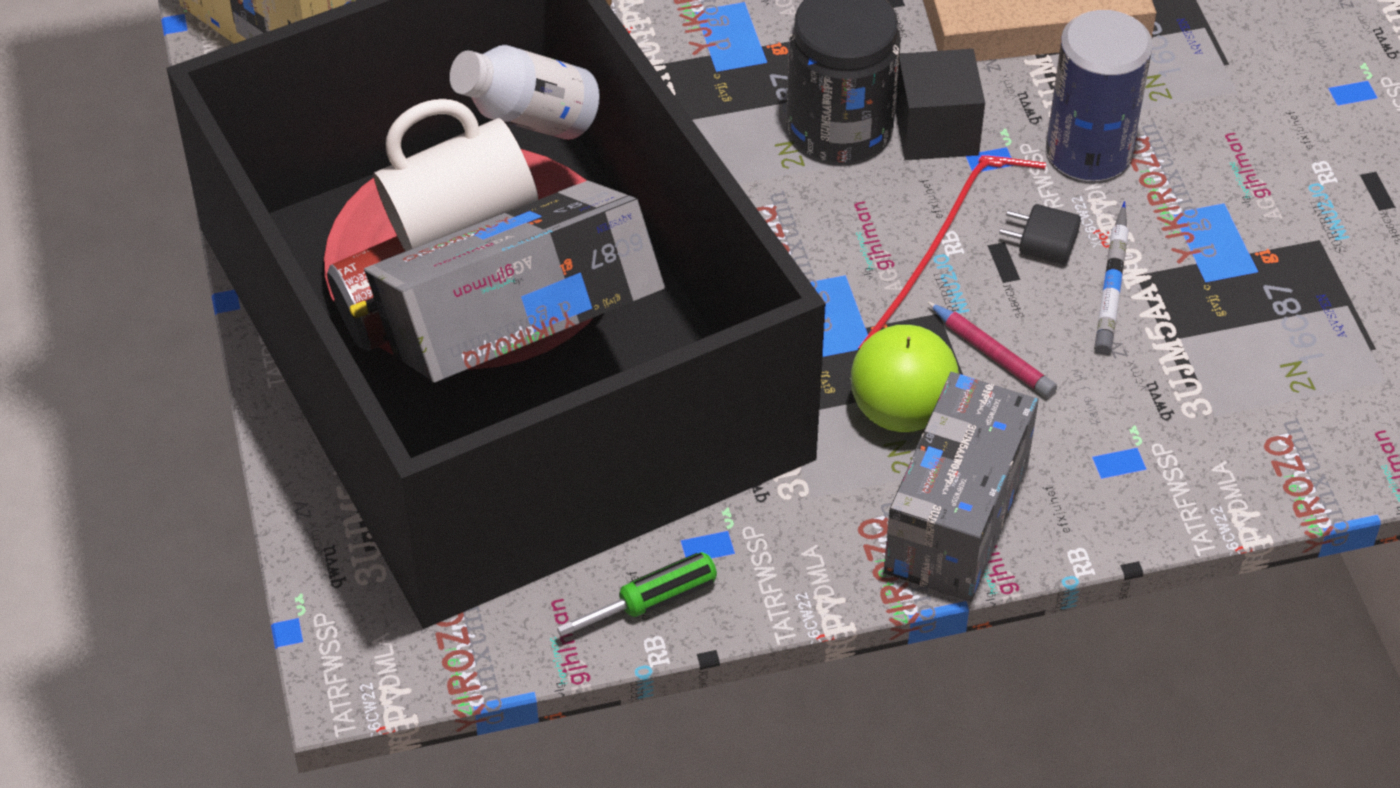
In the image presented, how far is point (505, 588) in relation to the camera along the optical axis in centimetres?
182.8

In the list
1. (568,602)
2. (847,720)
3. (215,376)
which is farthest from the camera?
(215,376)

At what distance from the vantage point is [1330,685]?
2.692 meters

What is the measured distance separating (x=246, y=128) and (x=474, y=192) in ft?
0.690

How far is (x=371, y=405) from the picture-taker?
5.630ft

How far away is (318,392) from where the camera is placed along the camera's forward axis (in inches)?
72.28

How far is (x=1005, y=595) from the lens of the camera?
183.3 cm

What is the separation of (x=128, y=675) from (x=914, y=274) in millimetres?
1067

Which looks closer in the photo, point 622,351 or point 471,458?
point 471,458

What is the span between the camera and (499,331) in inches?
70.19

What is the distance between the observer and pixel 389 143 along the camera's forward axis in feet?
6.061

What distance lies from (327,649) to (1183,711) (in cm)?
113.6

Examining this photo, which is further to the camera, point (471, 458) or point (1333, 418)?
point (1333, 418)

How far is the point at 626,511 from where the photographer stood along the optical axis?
183.1 cm

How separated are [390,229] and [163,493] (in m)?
0.906

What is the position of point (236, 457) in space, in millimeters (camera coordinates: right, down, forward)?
(-485, 67, 2862)

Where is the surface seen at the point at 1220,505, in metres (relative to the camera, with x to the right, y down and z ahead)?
(0.358, 0.077, 1.879)
